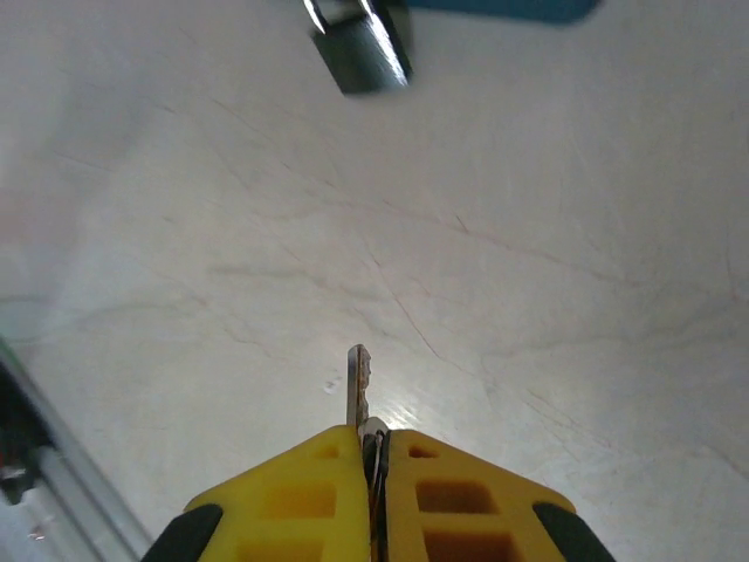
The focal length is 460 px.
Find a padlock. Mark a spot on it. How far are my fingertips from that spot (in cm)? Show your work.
Where the fingertips would meet: at (376, 456), depth ≈ 9.3 cm
Padlock: at (363, 52), depth ≈ 17.0 cm
Forward = object depth - fingertip depth = 17.0 - 9.3 = 7.7 cm
Right of the fingertips ≈ -0.4 cm
Down from the fingertips ≈ -12.1 cm
Distance = √(forward² + right² + down²) = √(7.7² + (-0.4)² + (-12.1)²) = 14.3 cm
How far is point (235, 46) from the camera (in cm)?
22.9
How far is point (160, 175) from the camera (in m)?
0.260
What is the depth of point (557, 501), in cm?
6.3
